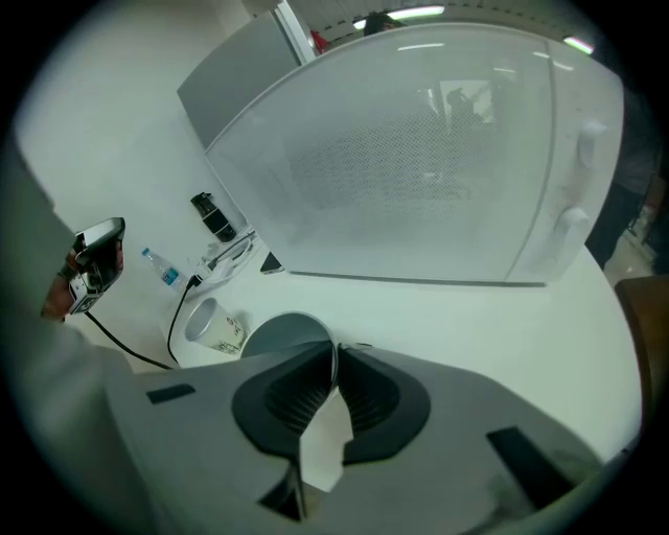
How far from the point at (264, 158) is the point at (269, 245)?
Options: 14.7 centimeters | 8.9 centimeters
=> 14.7 centimeters
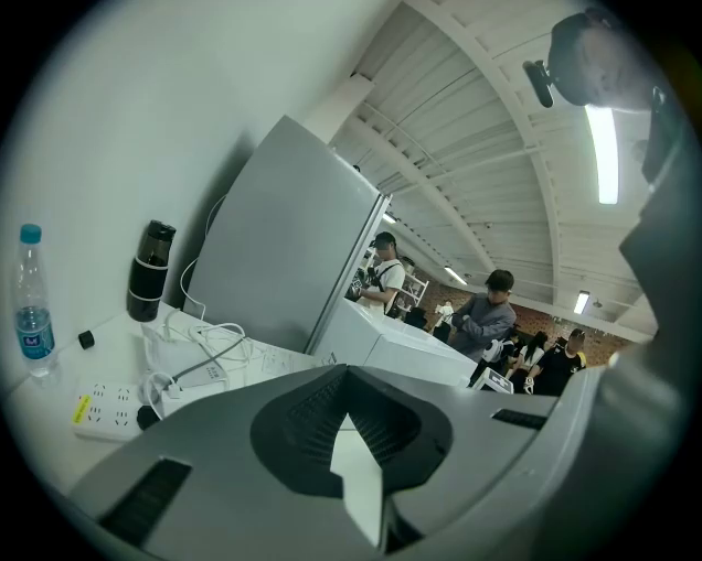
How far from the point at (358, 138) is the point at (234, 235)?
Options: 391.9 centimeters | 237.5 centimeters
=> 237.5 centimeters
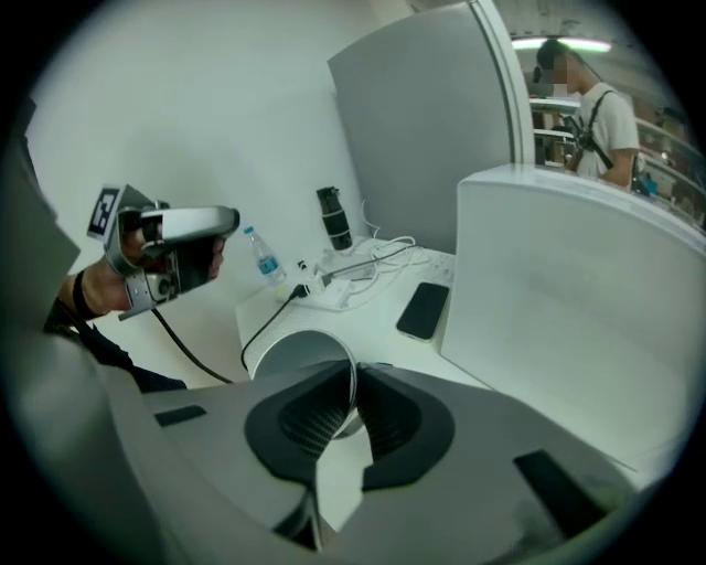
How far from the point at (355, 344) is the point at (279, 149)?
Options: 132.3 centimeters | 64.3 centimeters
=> 64.3 centimeters
